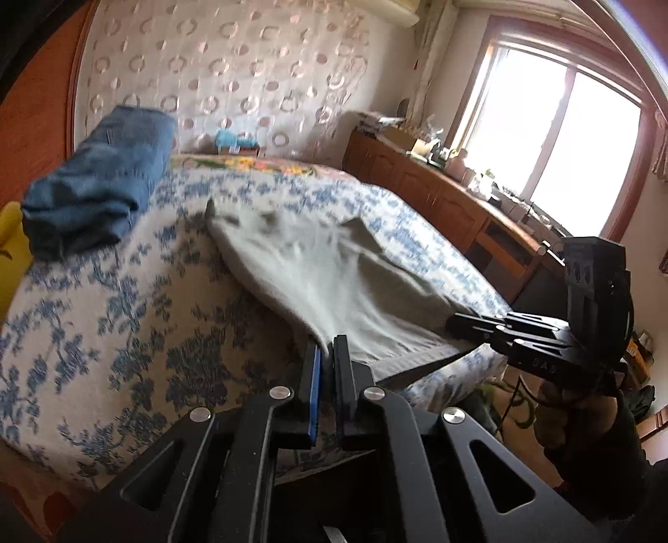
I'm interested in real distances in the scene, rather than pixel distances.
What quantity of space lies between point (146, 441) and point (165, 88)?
2.094 meters

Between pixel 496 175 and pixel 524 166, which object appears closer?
pixel 524 166

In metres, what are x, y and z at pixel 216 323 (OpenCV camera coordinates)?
(-0.089, 0.034, 0.192)

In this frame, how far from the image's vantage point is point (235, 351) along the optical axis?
0.180m

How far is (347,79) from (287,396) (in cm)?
234.4

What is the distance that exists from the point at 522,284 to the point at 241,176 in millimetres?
918

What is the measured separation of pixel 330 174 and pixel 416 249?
1225 millimetres

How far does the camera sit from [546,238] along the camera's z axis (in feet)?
3.689

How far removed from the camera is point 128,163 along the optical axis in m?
0.211

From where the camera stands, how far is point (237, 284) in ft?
0.760

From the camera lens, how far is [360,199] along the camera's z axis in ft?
1.636

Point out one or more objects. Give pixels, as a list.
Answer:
- folded jeans (100, 183)

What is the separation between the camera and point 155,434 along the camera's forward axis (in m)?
0.111

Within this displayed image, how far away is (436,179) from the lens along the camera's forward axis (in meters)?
1.452

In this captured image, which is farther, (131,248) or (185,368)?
(131,248)

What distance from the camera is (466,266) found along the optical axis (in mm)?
424

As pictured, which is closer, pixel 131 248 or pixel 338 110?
pixel 131 248

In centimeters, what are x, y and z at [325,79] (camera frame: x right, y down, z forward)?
(-1.6, -161.8, 161.1)
